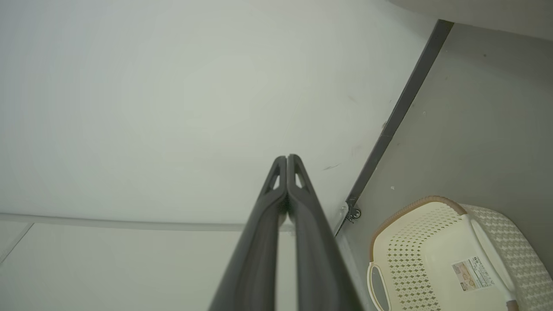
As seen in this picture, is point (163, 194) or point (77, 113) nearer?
point (77, 113)

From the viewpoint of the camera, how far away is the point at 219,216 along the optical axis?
0.819m

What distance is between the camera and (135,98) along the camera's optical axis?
0.497 metres

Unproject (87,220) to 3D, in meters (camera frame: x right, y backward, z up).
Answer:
(-0.665, -0.724, -0.230)

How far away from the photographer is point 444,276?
1.494 feet

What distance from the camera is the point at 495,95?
0.388 metres

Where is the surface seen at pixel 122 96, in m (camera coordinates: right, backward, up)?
(-0.362, -0.489, 0.140)

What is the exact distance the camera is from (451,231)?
44.4 centimetres

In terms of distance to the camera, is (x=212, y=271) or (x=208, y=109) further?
(x=212, y=271)

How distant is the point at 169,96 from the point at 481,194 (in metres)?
0.701

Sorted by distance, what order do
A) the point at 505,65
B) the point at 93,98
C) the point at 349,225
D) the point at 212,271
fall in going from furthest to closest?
1. the point at 349,225
2. the point at 212,271
3. the point at 93,98
4. the point at 505,65

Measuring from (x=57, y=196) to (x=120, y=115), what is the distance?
1.390 feet

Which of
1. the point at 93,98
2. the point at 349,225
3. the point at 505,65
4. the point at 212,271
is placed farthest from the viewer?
the point at 349,225

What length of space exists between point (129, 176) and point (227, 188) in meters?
0.300

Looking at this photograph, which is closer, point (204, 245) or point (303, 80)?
point (303, 80)

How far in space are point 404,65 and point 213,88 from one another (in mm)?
471

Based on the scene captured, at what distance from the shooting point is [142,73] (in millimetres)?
465

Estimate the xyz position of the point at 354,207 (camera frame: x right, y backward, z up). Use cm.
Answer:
(30.2, -82.6, -20.1)

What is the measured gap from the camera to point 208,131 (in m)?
0.583

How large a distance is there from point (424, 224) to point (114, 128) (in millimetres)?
771

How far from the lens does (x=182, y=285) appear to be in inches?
25.64

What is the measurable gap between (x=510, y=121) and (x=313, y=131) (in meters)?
0.405

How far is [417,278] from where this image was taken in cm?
48.8
